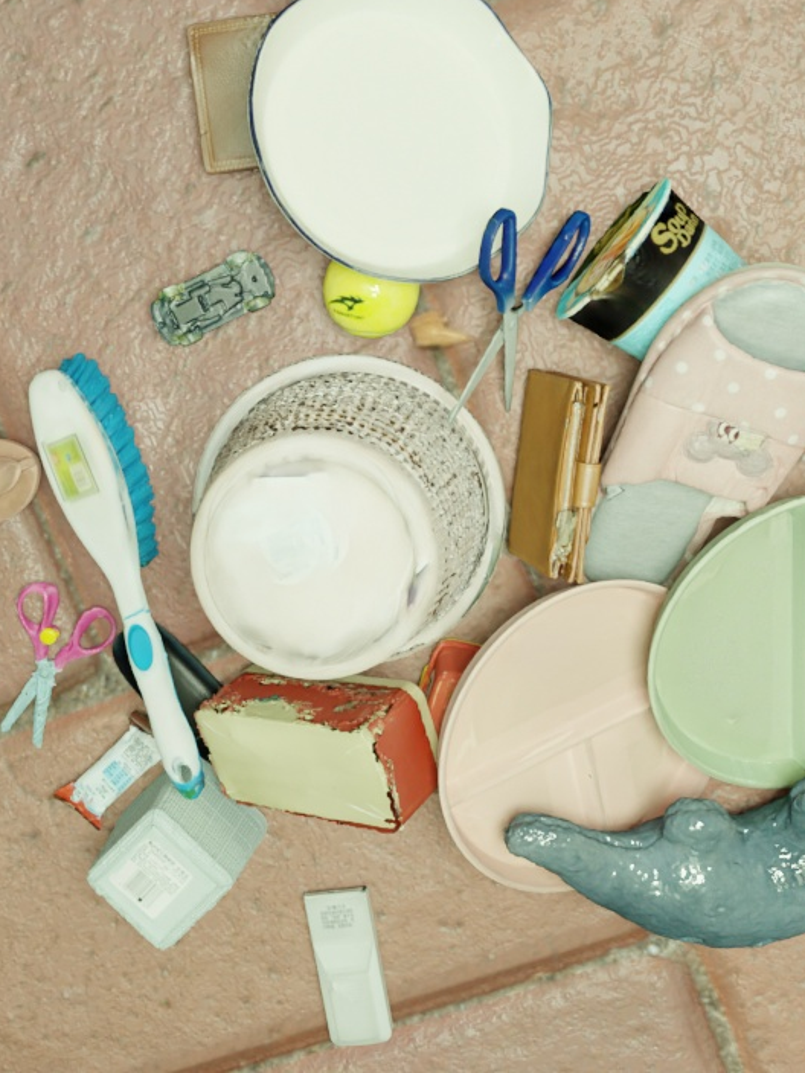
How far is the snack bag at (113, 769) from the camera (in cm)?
105.4
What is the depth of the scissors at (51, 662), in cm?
105.4
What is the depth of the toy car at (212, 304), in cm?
97.8
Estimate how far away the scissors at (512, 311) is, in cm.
92.0
